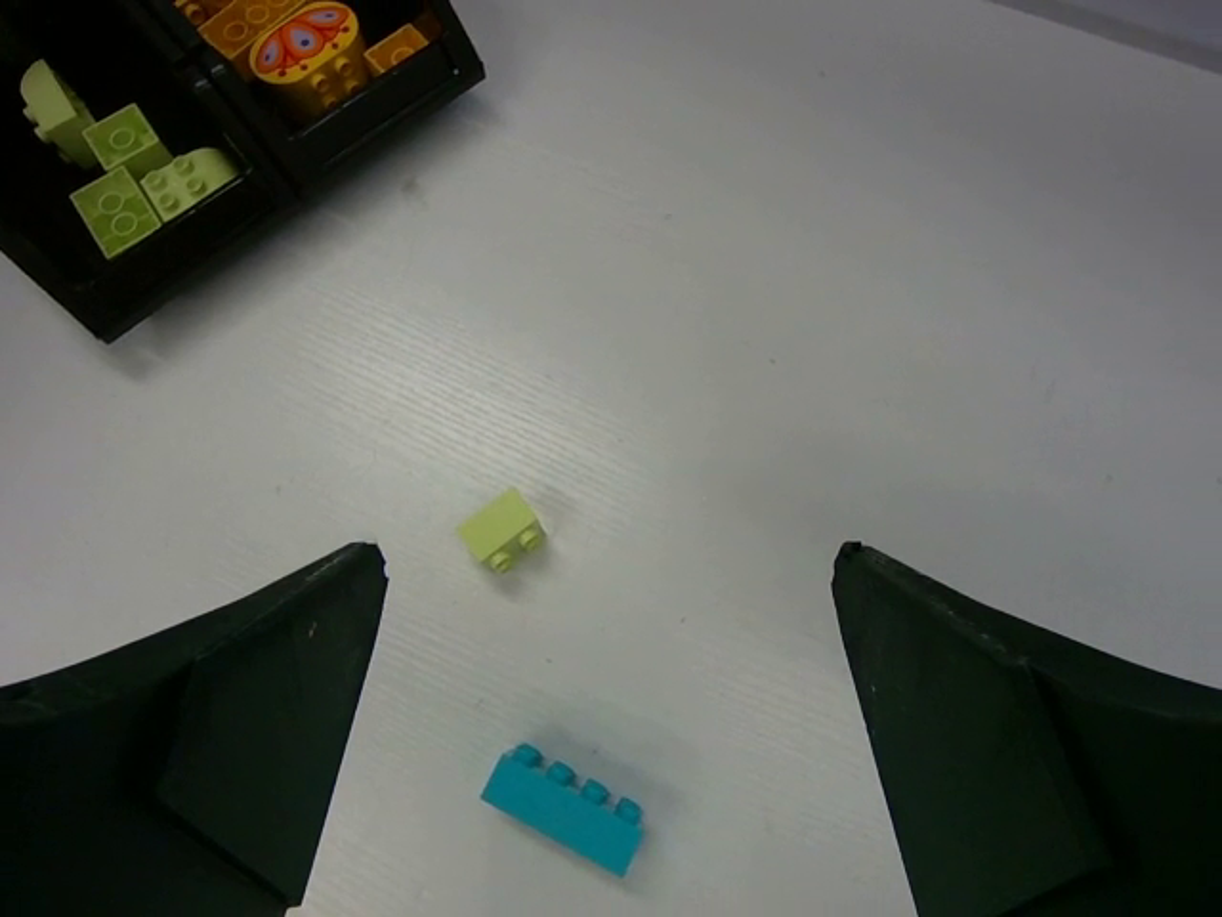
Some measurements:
[request] From the camera's point of view, which is nearer: the green brick at (111, 205) or the long teal plastic lego brick at (569, 810)?
[reply] The long teal plastic lego brick
[request] Would you say the yellow-green brick at (503, 533) is wider than 2 in? Return a boolean.
[reply] False
[request] Judging from the image, how far is the yellow-green brick at (503, 533) from the green brick at (111, 205), in inches?
[reply] 10.8 in
